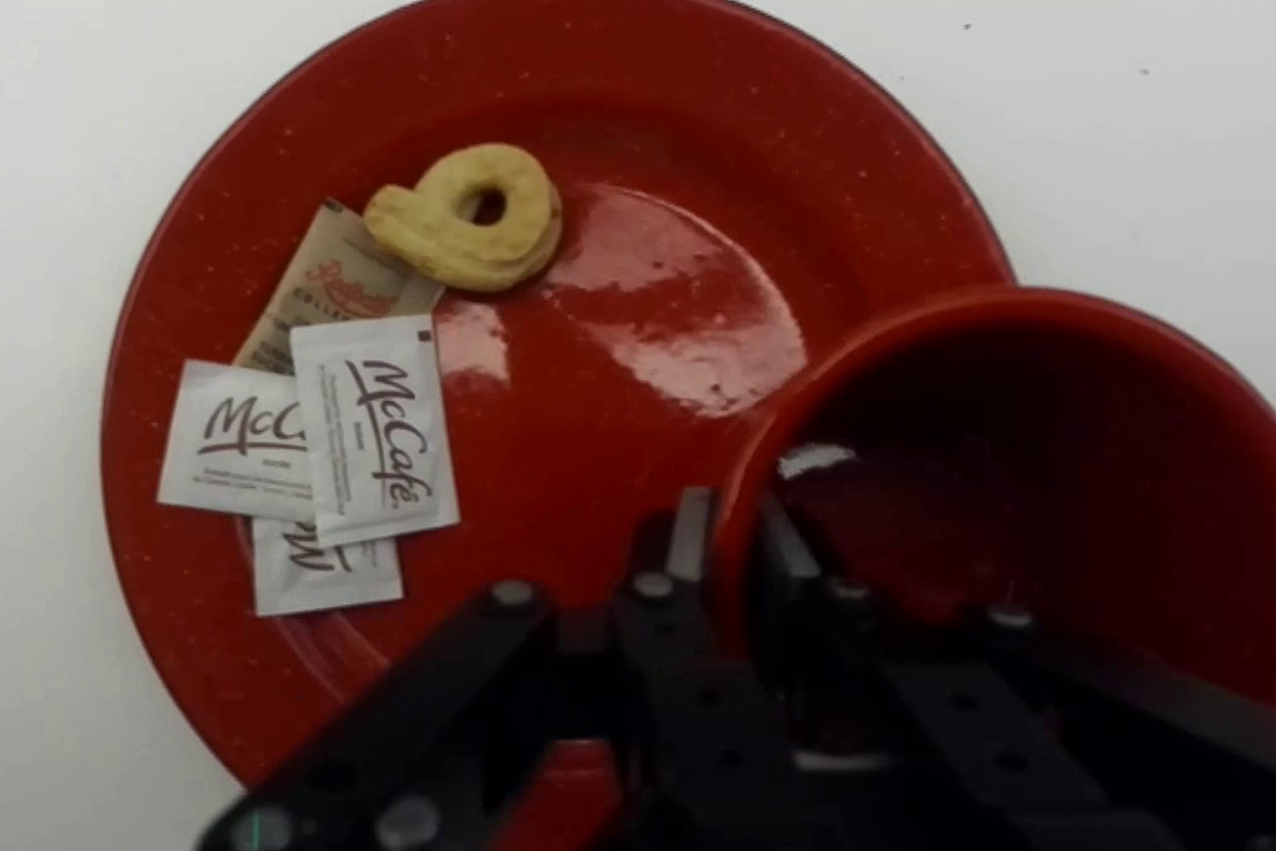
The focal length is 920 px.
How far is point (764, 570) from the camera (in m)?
0.147
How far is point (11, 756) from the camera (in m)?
0.288
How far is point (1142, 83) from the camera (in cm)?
26.9
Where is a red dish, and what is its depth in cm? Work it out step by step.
Location: (774, 214)
Opposite edges: (124, 589), (818, 44)
Size in the image = √((818 - 124)² + (589 - 44)²) = 882 px
Physical size ≈ 24.5 cm
Distance = focal length · physical size / size in the image = 920 · 24.5 / 882 = 25.6 cm
